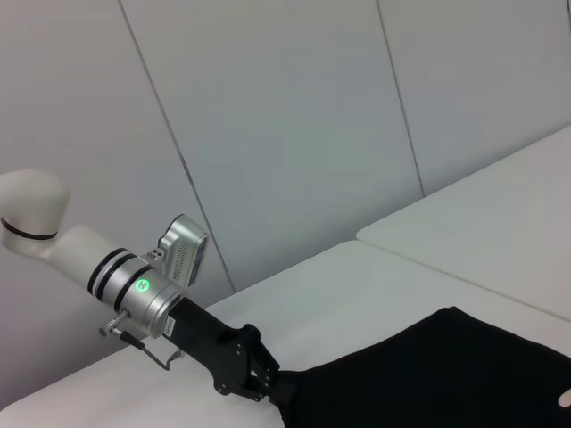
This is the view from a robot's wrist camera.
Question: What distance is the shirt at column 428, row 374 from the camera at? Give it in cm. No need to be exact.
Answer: Maybe 51 cm.

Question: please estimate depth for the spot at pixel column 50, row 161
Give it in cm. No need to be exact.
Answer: About 77 cm from the camera.

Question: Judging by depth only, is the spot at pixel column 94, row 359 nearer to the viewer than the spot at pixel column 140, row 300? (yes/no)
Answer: no

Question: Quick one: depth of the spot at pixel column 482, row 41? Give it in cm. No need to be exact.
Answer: Somewhere near 96 cm.

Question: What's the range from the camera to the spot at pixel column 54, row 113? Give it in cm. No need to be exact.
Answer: The camera is 76 cm from the spot at pixel column 54, row 113.

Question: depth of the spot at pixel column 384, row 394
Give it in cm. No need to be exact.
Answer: Somewhere near 51 cm.

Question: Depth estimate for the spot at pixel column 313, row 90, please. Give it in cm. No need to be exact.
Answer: About 88 cm.

